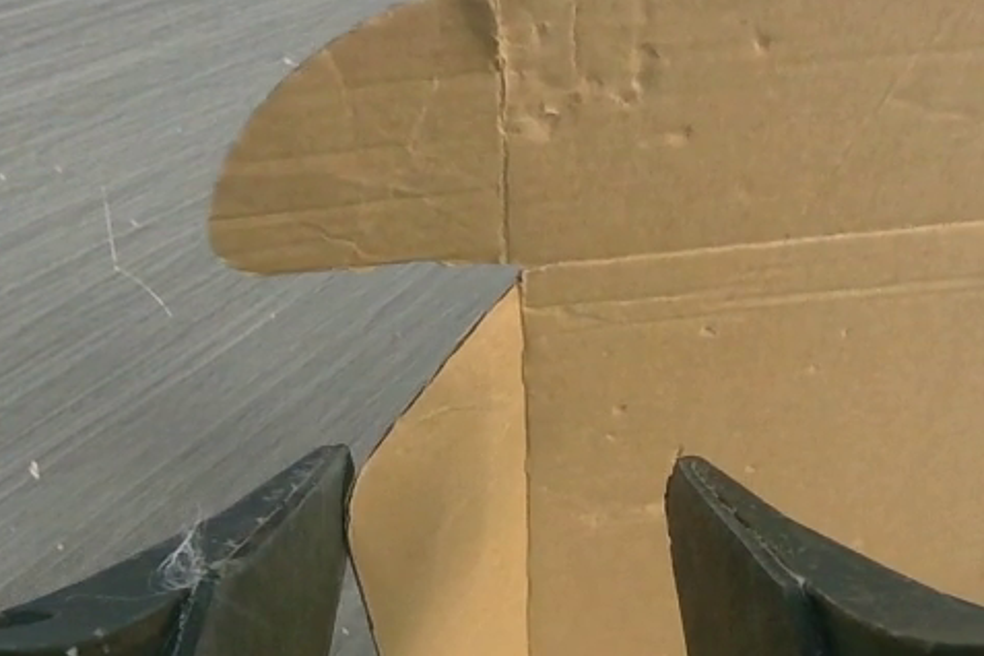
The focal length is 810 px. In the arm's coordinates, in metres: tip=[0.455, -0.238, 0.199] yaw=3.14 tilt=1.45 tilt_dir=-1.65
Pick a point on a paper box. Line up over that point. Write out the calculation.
Paper box: pixel (828, 197)
Where the gripper would land: (231, 646)
Gap right in the image ~ 0.035 m
Gap up in the image ~ 0.038 m
Image right, in the arm's axes = (cos(yaw), sin(yaw)) = (cos(3.14), sin(3.14)) = (-1.000, 0.002)
Image up, in the arm's axes = (-sin(yaw), cos(yaw)) = (-0.002, -1.000)
Move = gap right * image right + gap up * image up = 0.035 * (-1.000, 0.002) + 0.038 * (-0.002, -1.000) = (-0.035, -0.038) m
Goal = tip + move = (0.455, -0.238) + (-0.035, -0.038) = (0.420, -0.276) m
Length of the move = sqrt((-0.035)**2 + (-0.038)**2) = 0.052 m
Already lined up (within 0.02 m)? 0.052 >= 0.02, so no
